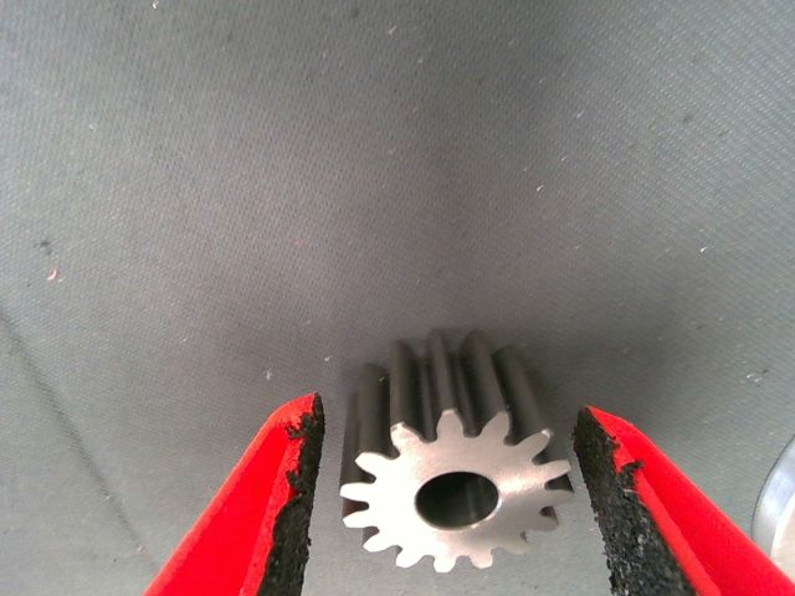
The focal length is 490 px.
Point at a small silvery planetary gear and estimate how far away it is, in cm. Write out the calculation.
Position in the image: (435, 502)
Opposite edges: (455, 353), (455, 563)
Apparent size = 563 − 353 = 210 px
Physical size ≈ 3.8 cm
Depth = focal length × physical size / apparent size = 490 × 3.8 / 210 = 8.9 cm
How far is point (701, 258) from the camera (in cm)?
8.9
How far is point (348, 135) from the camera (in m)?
0.07
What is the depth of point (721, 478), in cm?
11.9
